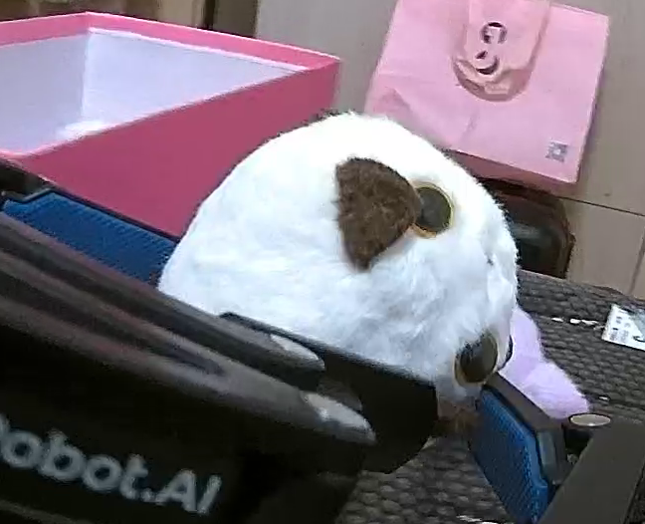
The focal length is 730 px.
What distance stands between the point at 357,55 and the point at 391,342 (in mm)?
1097

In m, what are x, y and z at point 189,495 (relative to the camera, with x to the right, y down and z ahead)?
(-0.011, 0.020, 0.060)

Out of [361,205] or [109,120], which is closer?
[361,205]

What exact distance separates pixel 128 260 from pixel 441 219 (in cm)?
7.9

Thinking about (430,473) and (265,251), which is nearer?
(265,251)

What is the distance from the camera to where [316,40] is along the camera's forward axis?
117.2cm

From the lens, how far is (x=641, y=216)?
1.118 meters

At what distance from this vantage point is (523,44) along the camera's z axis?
990mm

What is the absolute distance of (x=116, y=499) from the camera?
0.056m

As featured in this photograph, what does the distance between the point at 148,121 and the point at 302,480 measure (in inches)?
8.76

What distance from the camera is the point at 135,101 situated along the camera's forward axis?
1.675ft

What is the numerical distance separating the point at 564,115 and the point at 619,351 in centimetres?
67.5

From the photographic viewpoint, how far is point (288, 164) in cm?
12.7

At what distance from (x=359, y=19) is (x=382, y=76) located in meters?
0.158

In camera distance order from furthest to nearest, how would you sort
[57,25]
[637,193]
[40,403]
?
[637,193], [57,25], [40,403]

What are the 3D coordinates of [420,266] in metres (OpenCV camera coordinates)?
(0.016, 0.001, 0.119)

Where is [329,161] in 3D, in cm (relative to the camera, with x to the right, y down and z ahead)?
(0.1, -1.7, 12.5)

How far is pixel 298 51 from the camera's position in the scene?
45.5 centimetres

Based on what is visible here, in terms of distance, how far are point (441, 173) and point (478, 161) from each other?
35.88 inches

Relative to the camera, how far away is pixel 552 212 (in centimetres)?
102.6

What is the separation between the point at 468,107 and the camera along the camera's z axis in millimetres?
1005

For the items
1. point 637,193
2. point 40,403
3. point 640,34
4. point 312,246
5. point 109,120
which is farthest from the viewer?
point 637,193

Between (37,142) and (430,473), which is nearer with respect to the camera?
(430,473)
